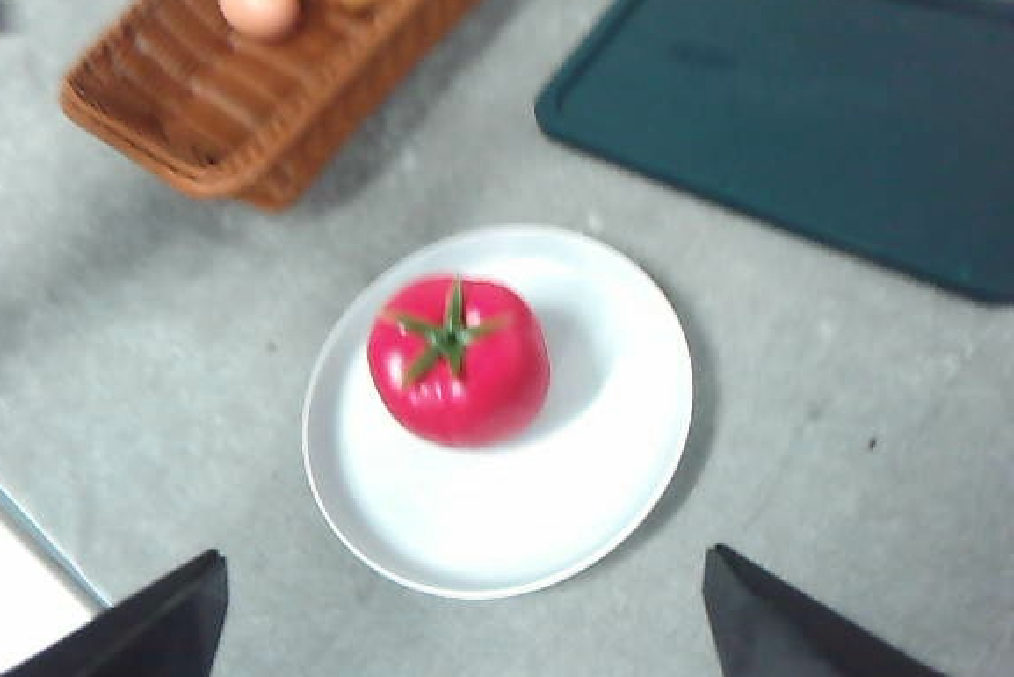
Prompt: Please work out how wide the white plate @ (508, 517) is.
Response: ~183 mm

